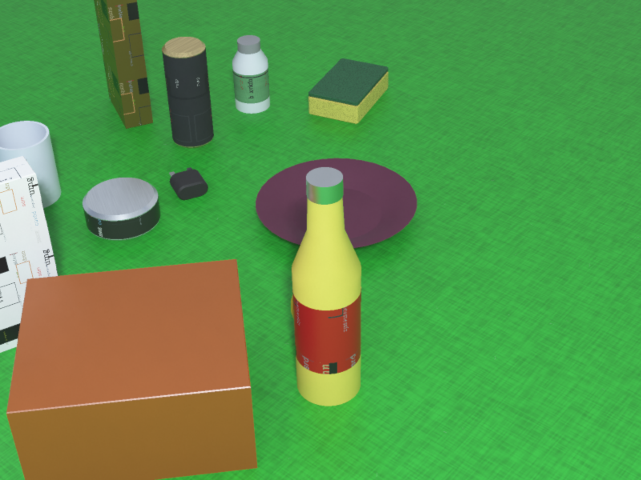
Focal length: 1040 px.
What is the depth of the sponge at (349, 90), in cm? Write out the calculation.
Actual size ≈ 8.9 cm
Edges: (316, 84), (379, 97)
Apparent size = √((379 − 316)² + (97 − 84)²) = 64 px
Depth = focal length × actual size ÷ apparent size = 1040 × 8.9 ÷ 64 = 144.6 cm
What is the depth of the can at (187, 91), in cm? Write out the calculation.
Actual size ≈ 14.0 cm
Edges: (182, 36), (193, 148)
Apparent size = √((193 − 182)² + (148 − 36)²) = 113 px
Depth = focal length × actual size ÷ apparent size = 1040 × 14.0 ÷ 113 = 128.8 cm
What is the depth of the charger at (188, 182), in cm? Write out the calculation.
Actual size ≈ 3.8 cm
Edges: (172, 187), (204, 179)
Apparent size = √((204 − 172)² + (187 − 179)²) = 33 px
Depth = focal length × actual size ÷ apparent size = 1040 × 3.8 ÷ 33 = 119.8 cm
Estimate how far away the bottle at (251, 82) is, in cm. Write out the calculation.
Actual size ≈ 10.3 cm
Edges: (248, 35), (253, 112)
Apparent size = √((253 − 248)² + (112 − 35)²) = 77 px
Depth = focal length × actual size ÷ apparent size = 1040 × 10.3 ÷ 77 = 139.1 cm
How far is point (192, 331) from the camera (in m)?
0.892
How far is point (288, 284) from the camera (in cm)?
109.8
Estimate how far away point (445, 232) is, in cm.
116.7
